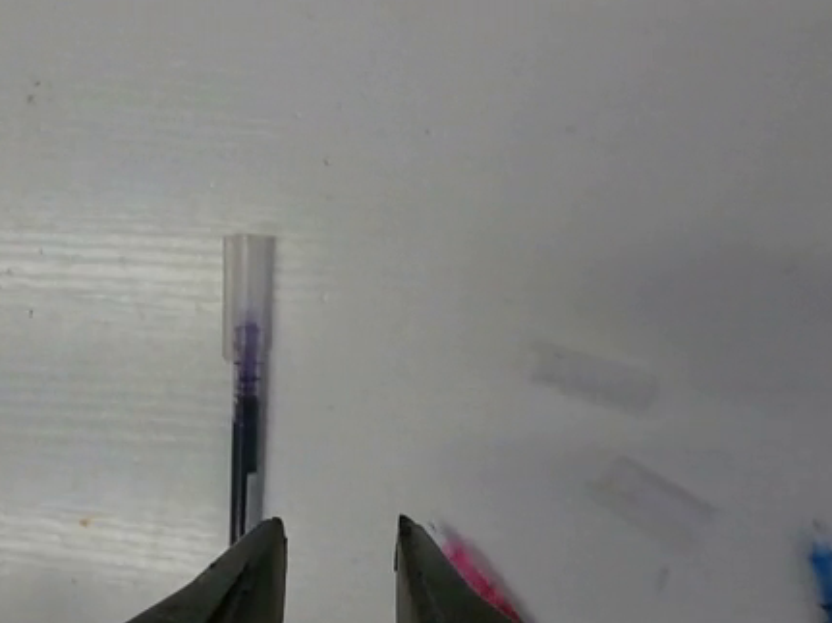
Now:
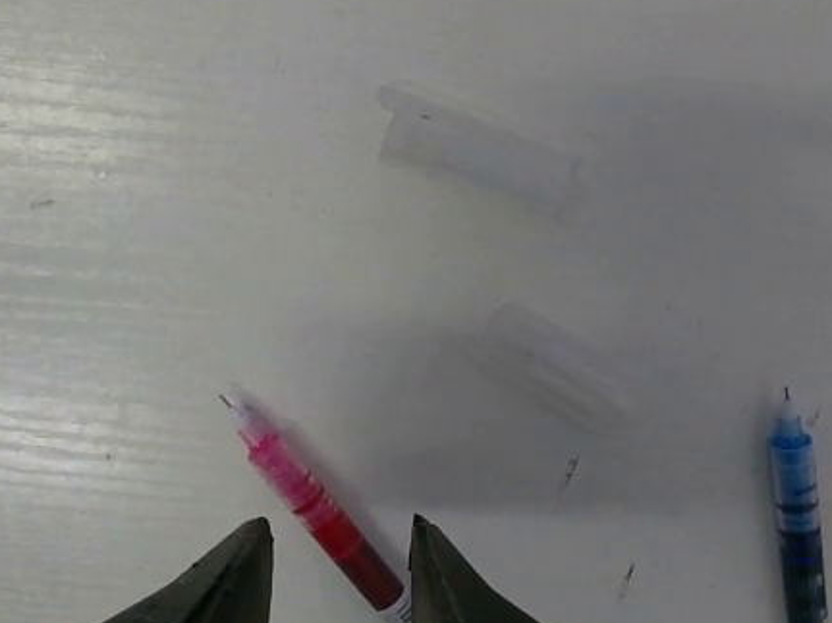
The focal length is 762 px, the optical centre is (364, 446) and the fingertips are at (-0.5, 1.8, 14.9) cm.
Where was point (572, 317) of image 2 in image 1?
[661, 469]
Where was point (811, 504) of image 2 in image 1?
out of view
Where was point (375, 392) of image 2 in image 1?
[527, 520]
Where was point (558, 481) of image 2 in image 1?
[656, 583]
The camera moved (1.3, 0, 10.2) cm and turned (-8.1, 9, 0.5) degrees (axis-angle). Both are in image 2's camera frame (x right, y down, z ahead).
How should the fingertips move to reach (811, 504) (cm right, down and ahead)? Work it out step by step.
In image 1: out of view, so can't triangulate
Depth by eye ≈ 18.8 cm
Right of the camera ≈ 11.2 cm
Down from the camera ≈ 1.5 cm
From the fingertips = (right, down, depth) − fingertips = (11.2, 1.5, 18.8) − (-0.5, 1.8, 14.9) = (11.7, -0.3, 3.9) cm
Between the fingers? no
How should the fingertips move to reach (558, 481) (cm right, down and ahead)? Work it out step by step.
In image 1: (656, 583)
Lens distortion: small
Without the rotation = (656, 583) rotated by (8.1, -9, -0.5) degrees = (523, 468)
Shift in x = 523 − 558 = -35 px
Pixels from centre = 523 − 364 = 159 px
Depth = (focal length × move right − pixels from centre × move ahead) / shift = (762 × 1.3 − 159 × 10.2) / (-35) = (990.6 − 1621.8) / (-35) = -631.2 / (-35) = 18.0 cm
Right of the camera = (x − centre x) × depth / focal length = (558 − 364) × 18.0 / 762 = 4.6 cm
Down from the camera = (y − centre y) × depth / focal length = (481 − 446) × 18.0 / 762 = 0.8 cm
From the fingertips = (right, down, depth) − fingertips = (4.6, 0.8, 18.0) − (-0.5, 1.8, 14.9) = (5.1, -1.0, 3.1) cm
Between the fingers? no
